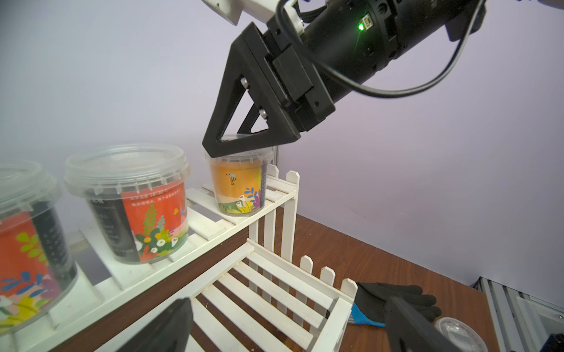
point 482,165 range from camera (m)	0.466
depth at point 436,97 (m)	0.478
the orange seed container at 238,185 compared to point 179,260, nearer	point 179,260
